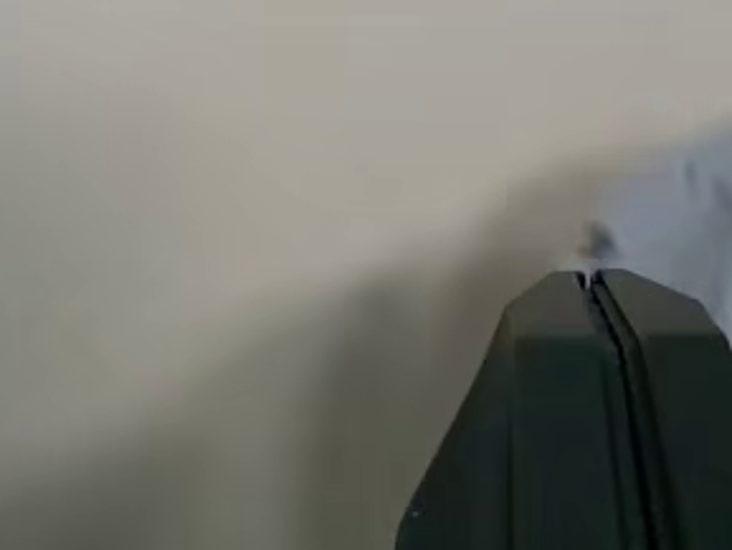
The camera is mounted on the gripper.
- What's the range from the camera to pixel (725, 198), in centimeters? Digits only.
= 10.5
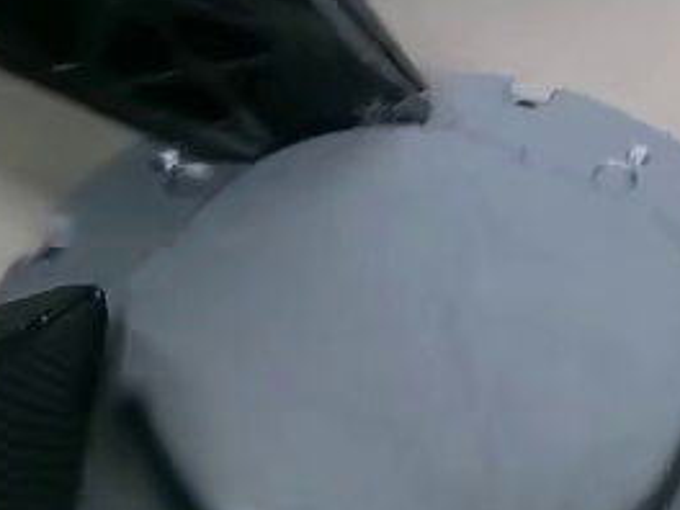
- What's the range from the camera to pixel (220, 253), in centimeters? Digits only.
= 9.9
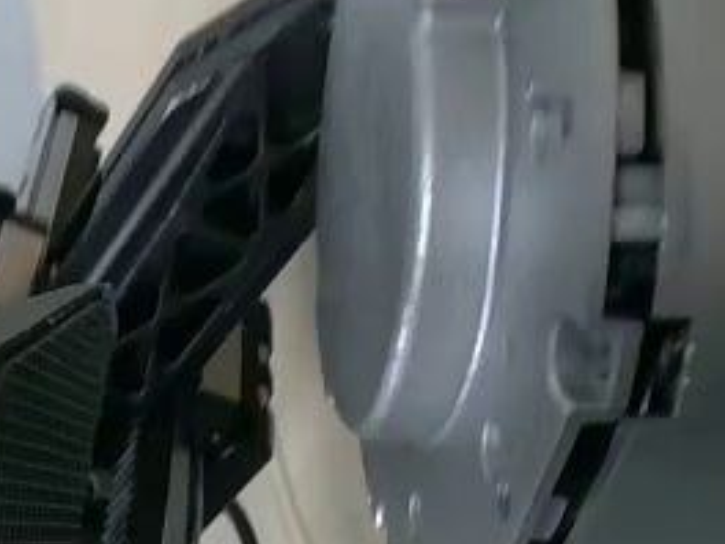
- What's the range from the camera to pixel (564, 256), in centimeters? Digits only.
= 7.5
